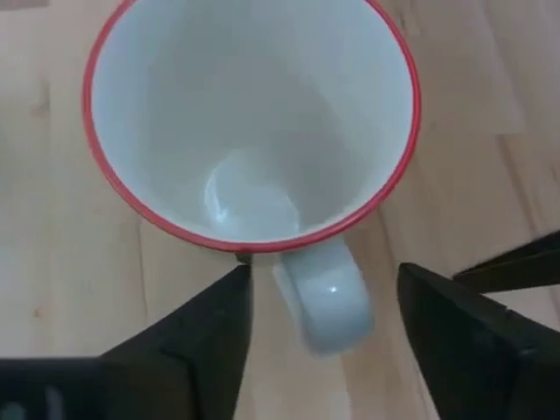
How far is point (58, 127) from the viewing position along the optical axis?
0.203m

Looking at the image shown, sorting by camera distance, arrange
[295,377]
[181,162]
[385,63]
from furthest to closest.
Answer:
1. [295,377]
2. [181,162]
3. [385,63]

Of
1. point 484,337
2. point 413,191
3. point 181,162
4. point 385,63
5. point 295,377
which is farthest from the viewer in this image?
point 413,191

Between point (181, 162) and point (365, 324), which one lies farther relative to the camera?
point (181, 162)

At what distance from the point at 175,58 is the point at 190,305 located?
72 mm

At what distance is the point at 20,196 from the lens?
0.631 ft

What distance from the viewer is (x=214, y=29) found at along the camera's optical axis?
0.110m

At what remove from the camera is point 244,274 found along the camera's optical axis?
9.7cm

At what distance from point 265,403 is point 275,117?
125mm

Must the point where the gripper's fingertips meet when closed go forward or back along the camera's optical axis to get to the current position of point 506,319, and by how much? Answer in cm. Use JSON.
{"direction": "back", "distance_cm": 3.9}

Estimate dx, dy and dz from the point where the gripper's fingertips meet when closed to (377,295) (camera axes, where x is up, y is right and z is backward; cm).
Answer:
(-2.3, 3.4, -7.4)

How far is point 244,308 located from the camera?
9.1cm

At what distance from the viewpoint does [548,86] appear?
0.717 ft

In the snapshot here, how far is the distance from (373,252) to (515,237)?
0.248ft

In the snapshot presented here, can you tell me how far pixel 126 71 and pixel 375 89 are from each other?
6.7 centimetres

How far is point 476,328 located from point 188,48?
0.103m

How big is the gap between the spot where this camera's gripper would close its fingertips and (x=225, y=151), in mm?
58

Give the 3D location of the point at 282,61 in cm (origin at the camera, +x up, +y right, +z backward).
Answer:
(4.5, 0.1, -11.5)

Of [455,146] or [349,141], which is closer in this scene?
[349,141]

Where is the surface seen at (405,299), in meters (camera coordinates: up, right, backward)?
(-0.024, 0.033, -0.099)

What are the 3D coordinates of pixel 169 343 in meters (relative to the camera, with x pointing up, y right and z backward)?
(-0.022, -0.018, -0.063)

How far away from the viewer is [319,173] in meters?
0.127

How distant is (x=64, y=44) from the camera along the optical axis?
0.713 ft

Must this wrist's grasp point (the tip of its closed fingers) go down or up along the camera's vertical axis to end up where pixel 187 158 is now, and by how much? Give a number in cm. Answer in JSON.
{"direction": "up", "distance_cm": 3.6}

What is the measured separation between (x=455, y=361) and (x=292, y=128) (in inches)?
3.31

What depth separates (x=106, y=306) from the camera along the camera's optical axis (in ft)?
0.587
